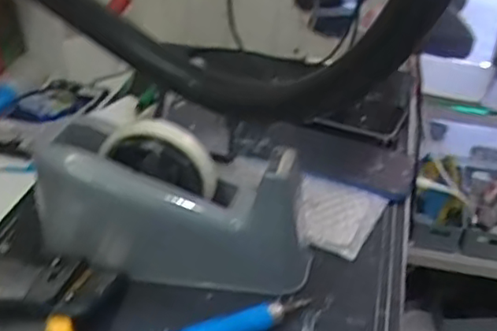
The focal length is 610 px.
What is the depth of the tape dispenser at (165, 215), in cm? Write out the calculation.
Edge pixels: (37, 179), (313, 256)
Actual size ≈ 21.3 cm
Apparent size = √((313 − 37)² + (256 − 179)²) = 287 px
Distance from the camera = focal length × actual size ÷ apparent size = 610 × 21.3 ÷ 287 = 45.3 cm
